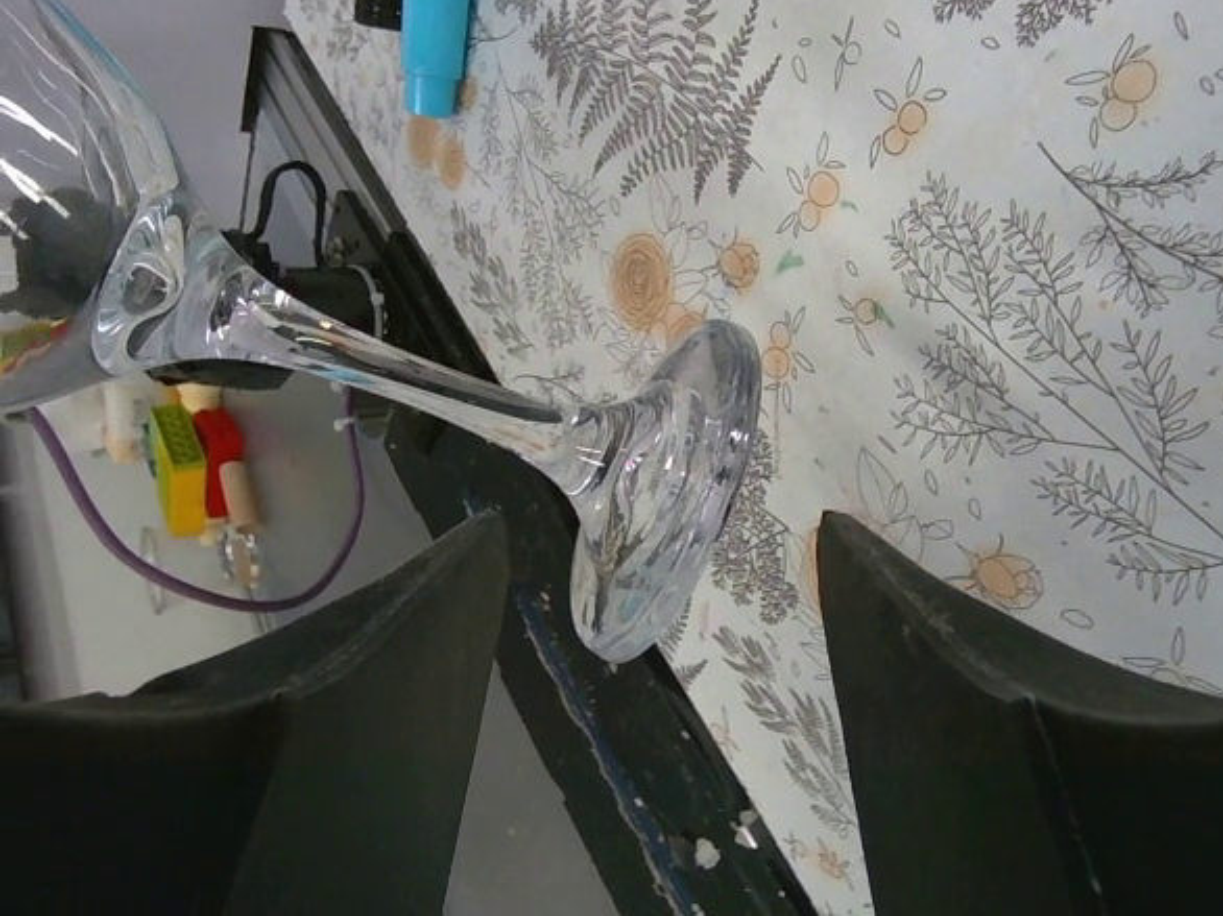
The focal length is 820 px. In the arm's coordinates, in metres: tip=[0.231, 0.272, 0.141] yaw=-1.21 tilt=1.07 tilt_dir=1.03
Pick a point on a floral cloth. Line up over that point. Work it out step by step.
Floral cloth: at (994, 165)
Spot straight below the gripper: (997, 460)
Gap right in the image ≈ -0.003 m
Gap up in the image ≈ 0.081 m
Image right, in the arm's axes = (cos(yaw), sin(yaw)) = (cos(-1.21), sin(-1.21)) = (0.353, -0.936)
Image up, in the arm's axes = (-sin(yaw), cos(yaw)) = (0.936, 0.353)
Move = gap right * image right + gap up * image up = -0.003 * (0.353, -0.936) + 0.081 * (0.936, 0.353) = (0.075, 0.031) m
Goal = tip + move = (0.231, 0.272) + (0.075, 0.031) = (0.306, 0.303) m
Distance to move = sqrt(0.075^2 + 0.031^2) = 0.081 m
Lined up before the move (within 0.02 m)? 0.081 >= 0.02, so no
